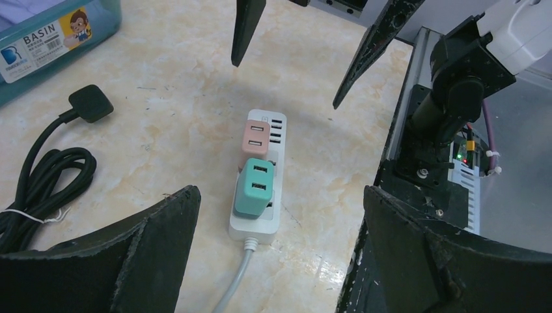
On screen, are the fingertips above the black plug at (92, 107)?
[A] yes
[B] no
B
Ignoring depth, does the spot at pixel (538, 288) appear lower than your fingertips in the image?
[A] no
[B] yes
B
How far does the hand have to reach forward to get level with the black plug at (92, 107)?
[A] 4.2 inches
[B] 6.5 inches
B
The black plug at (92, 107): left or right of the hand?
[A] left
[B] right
A
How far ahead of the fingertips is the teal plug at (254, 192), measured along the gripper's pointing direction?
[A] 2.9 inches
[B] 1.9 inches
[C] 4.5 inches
B
